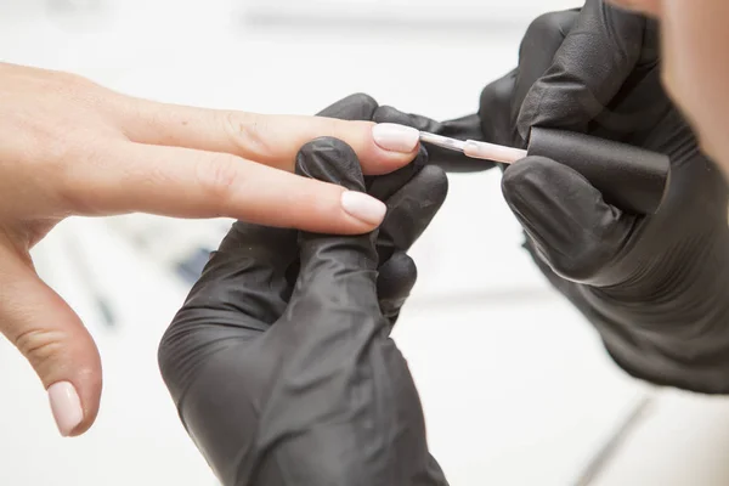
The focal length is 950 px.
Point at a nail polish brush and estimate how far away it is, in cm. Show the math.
Pixel: (588, 159)
Endpoints: (420, 133), (666, 181)
Size in the image = √((666 - 420)² + (181 - 133)²) = 251 px
Physical size ≈ 6.2 cm
Distance = focal length · physical size / size in the image = 950 · 6.2 / 251 = 23.5 cm
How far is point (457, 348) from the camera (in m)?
0.32
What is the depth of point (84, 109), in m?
0.26
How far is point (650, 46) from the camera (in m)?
0.24
